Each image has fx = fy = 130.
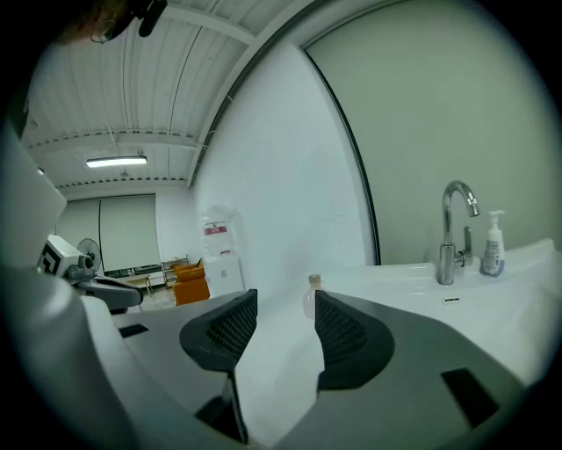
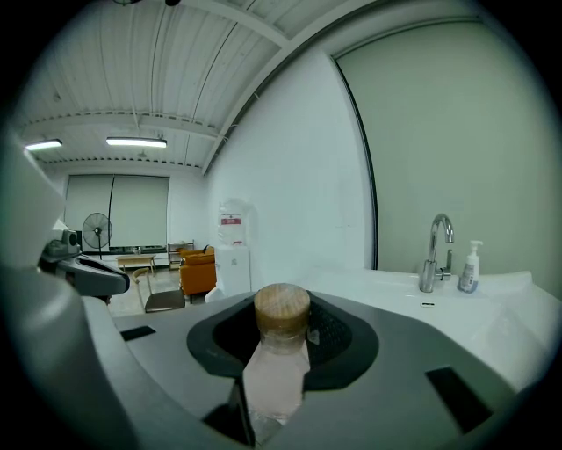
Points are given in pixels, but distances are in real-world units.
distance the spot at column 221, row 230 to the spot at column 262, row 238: 45 cm
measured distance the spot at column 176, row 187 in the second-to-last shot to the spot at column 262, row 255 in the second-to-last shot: 394 cm
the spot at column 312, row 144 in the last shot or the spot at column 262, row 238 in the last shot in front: the spot at column 312, row 144 in the last shot
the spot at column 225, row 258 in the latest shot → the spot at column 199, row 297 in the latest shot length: 117 cm
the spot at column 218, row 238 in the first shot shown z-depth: 114 cm
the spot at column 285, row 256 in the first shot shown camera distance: 72 cm
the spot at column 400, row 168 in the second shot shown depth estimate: 51 cm
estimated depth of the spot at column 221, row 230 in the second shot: 124 cm
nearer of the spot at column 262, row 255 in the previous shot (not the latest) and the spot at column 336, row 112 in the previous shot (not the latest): the spot at column 336, row 112 in the previous shot (not the latest)
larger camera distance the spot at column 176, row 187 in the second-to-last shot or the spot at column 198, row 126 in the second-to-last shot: the spot at column 176, row 187 in the second-to-last shot
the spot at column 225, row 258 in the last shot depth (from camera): 116 cm
